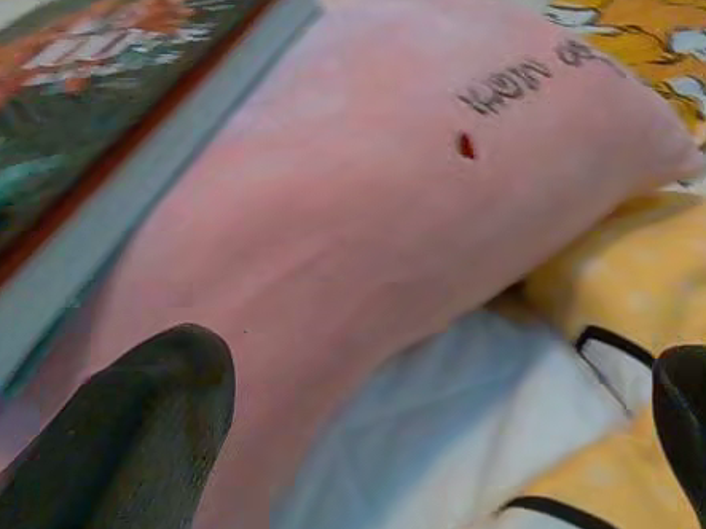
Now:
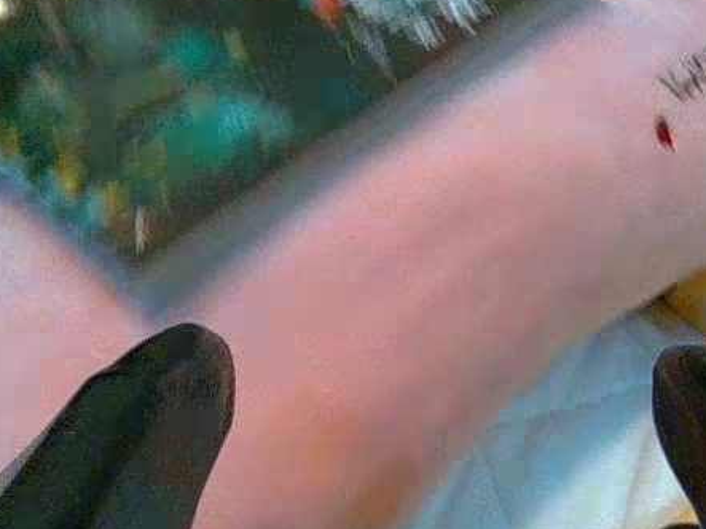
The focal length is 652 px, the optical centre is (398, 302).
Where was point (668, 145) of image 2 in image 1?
[472, 157]
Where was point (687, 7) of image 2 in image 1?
[500, 34]
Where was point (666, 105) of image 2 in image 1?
[467, 121]
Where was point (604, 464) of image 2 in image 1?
[457, 454]
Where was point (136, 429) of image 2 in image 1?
on the gripper
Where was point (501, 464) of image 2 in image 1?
[360, 465]
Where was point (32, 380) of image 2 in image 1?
out of view
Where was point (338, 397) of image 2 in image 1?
hidden
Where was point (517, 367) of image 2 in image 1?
[343, 367]
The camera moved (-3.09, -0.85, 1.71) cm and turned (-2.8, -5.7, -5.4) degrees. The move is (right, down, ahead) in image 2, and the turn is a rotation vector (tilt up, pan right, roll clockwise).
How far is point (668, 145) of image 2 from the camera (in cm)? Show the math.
Same point in image 1: (472, 157)
Lens distortion: small
Corrected for the turn = (472, 157) rotated by (2.8, 5.7, 5.4) degrees = (555, 131)
Parallax in x = 555 − 668 = -113 px
Pixels from centre = 555 − 398 = 157 px
Depth = (focal length × move right − pixels from centre × move ahead) / parallax = (652 × (-3.09) − 157 × 1.71) / (-113) = (-2014.68 − 268.47) / (-113) = -2283.15 / (-113) = 20.2 cm
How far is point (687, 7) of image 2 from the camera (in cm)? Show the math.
Same point in image 1: (500, 34)
Lens distortion: small
Corrected for the turn = (500, 34) rotated by (2.8, 5.7, 5.4) degrees = (598, 4)
Parallax in x = 598 − 687 = -89 px
Pixels from centre = 598 − 398 = 200 px
Depth = (focal length × move right − pixels from centre × move ahead) / parallax = (652 × (-3.09) − 200 × 1.71) / (-89) = (-2014.68 − 342) / (-89) = -2356.68 / (-89) = 26.5 cm
